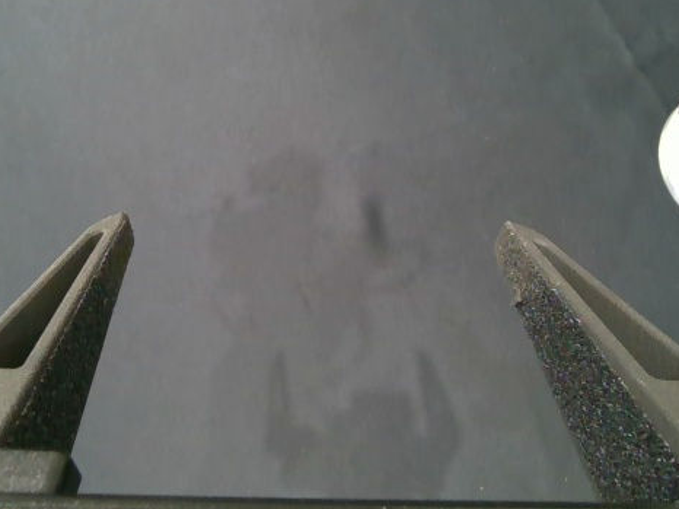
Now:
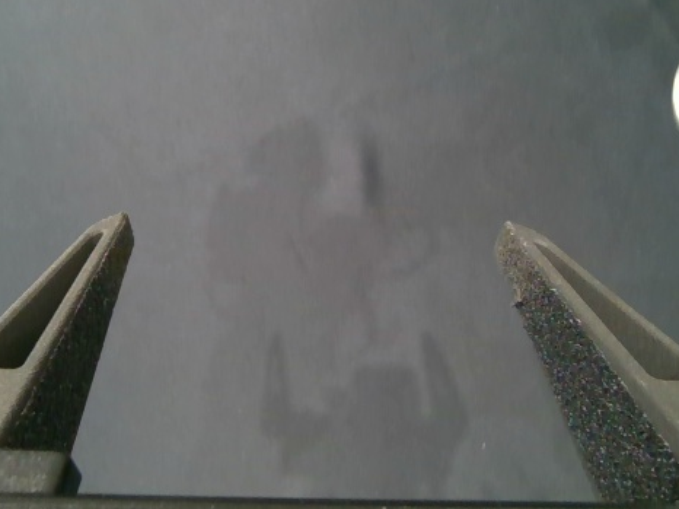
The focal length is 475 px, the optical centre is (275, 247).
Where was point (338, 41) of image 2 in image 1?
[345, 94]
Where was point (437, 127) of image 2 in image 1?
[438, 179]
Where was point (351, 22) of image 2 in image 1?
[357, 77]
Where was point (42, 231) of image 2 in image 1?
hidden
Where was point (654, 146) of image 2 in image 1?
[643, 202]
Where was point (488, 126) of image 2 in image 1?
[486, 179]
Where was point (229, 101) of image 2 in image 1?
[240, 148]
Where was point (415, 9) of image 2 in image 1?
[418, 66]
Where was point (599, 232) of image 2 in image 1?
hidden
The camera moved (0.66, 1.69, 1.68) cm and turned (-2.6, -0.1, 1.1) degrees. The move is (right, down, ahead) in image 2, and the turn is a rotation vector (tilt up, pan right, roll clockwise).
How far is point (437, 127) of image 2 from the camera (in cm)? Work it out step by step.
Match in image 1: (438, 179)
Lens distortion: small
With the camera's turn undone = (438, 179) rotated by (2.6, 0.1, -1.1) degrees = (439, 154)
Disparity in y = 154 - 127 = 27 px
Pixels from centre = 154 - 247 = -93 px
Depth = (focal length × move down - pixels from centre × move ahead) / disparity = (475 × 1.69 - (-93) × 1.68) / 27 = (802.75 - (-156.24)) / 27 = 958.99 / 27 = 35.5 cm
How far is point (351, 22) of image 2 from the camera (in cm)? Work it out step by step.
Match in image 1: (357, 77)
Lens distortion: small
With the camera's turn undone = (357, 77) rotated by (2.6, 0.1, -1.1) degrees = (356, 51)
Disparity in y = 51 - 22 = 29 px
Pixels from centre = 51 - 247 = -196 px
Depth = (focal length × move down - pixels from centre × move ahead) / disparity = (475 × 1.69 - (-196) × 1.68) / 29 = (802.75 - (-329.28)) / 29 = 1132.03 / 29 = 39.0 cm
